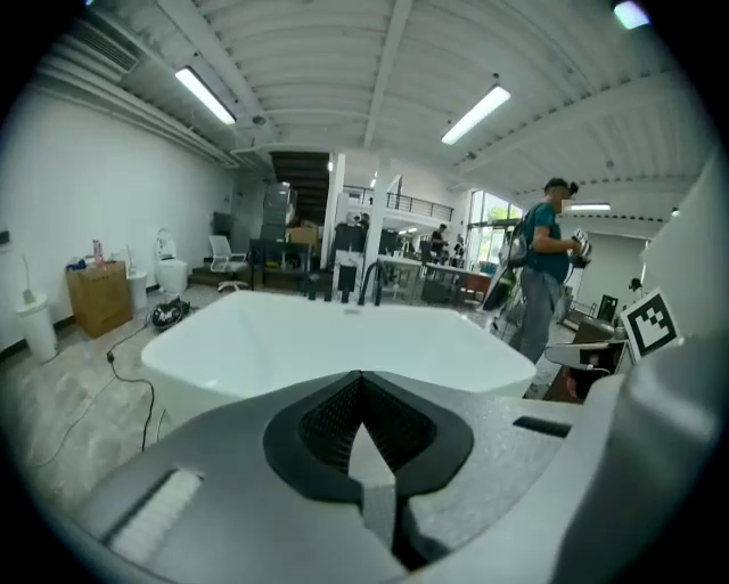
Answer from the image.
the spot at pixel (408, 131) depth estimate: 217 cm
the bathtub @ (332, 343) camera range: 89 cm
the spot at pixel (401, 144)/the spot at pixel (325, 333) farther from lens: the spot at pixel (401, 144)
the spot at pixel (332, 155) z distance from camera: 305 cm
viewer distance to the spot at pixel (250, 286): 272 cm
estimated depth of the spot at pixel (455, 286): 358 cm
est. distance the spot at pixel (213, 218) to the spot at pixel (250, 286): 219 cm
